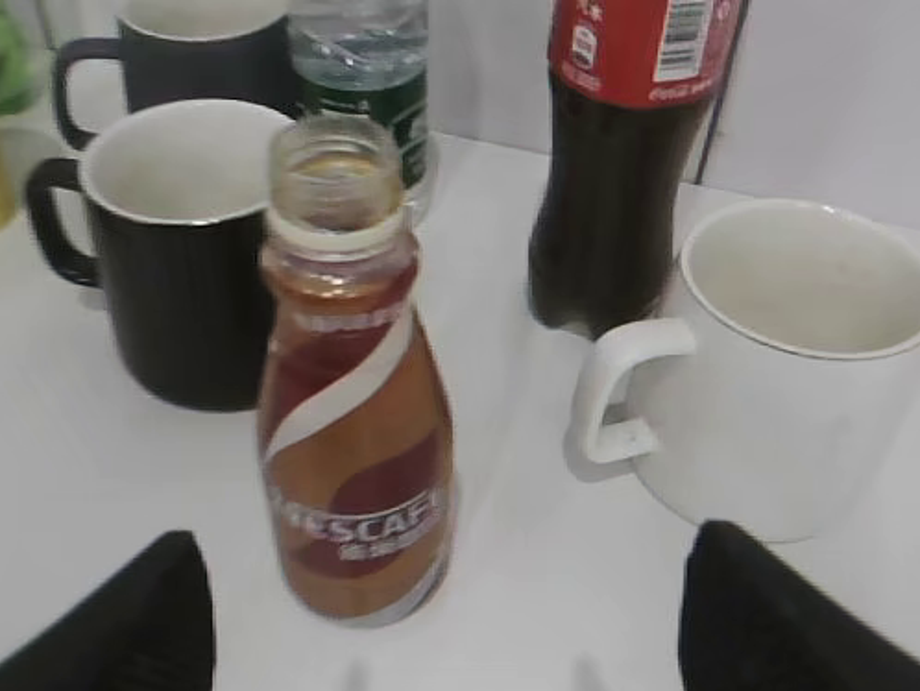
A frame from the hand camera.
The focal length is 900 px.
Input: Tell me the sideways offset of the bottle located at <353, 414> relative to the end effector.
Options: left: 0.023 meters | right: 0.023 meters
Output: left: 0.023 meters
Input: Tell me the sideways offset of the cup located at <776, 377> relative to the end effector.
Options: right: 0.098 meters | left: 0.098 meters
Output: right: 0.098 meters
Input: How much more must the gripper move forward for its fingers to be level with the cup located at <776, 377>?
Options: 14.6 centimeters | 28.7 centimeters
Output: 14.6 centimeters
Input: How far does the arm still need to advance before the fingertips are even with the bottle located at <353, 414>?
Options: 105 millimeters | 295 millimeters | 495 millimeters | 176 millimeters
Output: 105 millimeters
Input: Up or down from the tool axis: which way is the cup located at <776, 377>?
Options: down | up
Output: down
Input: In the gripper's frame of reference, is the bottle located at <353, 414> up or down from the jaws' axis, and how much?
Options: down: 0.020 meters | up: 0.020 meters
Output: down: 0.020 meters
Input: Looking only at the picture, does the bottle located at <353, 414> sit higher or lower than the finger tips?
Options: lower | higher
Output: higher
